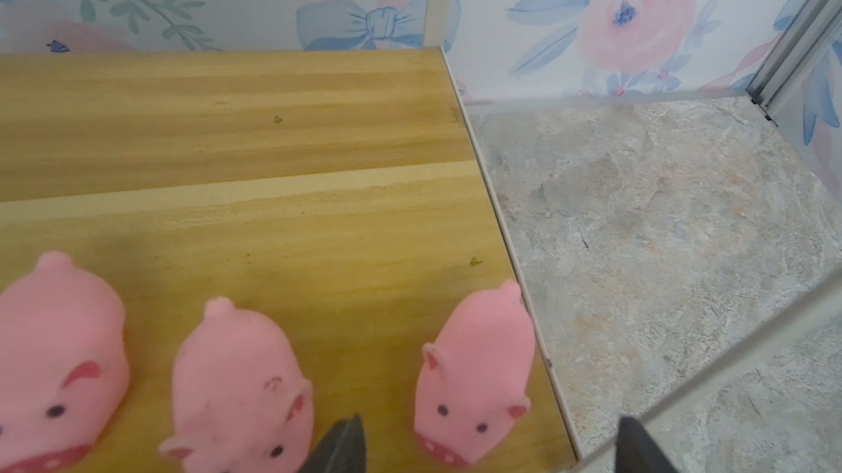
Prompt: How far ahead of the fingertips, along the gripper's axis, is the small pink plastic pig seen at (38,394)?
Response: 15 millimetres more.

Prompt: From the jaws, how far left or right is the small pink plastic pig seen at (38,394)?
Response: Approximately 107 millimetres left.

